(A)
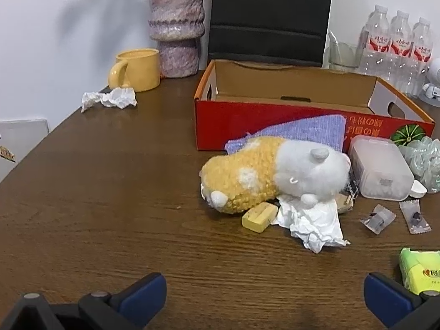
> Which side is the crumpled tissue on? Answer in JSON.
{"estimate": "right"}
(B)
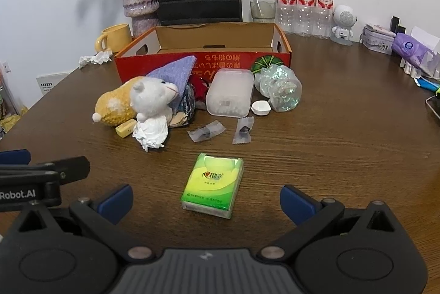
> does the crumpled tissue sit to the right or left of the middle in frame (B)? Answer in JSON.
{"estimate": "left"}
